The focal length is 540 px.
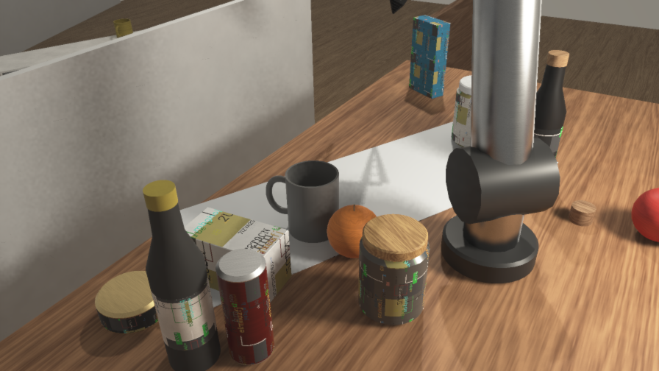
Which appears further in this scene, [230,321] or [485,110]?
[485,110]

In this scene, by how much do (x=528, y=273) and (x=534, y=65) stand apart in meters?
0.281

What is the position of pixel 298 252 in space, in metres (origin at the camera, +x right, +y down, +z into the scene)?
(-0.046, 0.098, 0.791)

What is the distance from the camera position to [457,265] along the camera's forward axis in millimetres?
739

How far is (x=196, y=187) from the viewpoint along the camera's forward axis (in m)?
1.382

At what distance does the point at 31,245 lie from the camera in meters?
1.020

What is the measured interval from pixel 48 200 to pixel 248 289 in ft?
2.159

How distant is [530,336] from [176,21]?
958mm

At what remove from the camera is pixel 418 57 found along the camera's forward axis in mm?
1264

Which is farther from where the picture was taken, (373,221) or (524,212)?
(524,212)

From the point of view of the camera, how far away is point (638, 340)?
0.641 meters

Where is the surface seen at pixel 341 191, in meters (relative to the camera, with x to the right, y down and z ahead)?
(0.021, 0.011, 0.929)

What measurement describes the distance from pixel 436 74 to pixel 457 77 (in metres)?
0.167

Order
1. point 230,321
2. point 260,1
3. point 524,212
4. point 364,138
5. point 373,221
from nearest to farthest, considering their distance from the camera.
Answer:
point 230,321
point 373,221
point 524,212
point 364,138
point 260,1

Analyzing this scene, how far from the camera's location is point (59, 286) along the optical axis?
110.0 centimetres

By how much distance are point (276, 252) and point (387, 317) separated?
0.527 feet

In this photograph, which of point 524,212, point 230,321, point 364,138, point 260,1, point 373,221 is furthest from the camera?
point 260,1

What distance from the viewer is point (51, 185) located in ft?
3.360

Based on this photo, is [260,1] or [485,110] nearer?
[485,110]

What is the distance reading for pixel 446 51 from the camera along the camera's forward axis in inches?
48.22

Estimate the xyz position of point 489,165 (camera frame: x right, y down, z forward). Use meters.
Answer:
(0.197, -0.024, 0.663)

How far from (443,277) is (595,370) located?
0.698ft

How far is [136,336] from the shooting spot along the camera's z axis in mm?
659
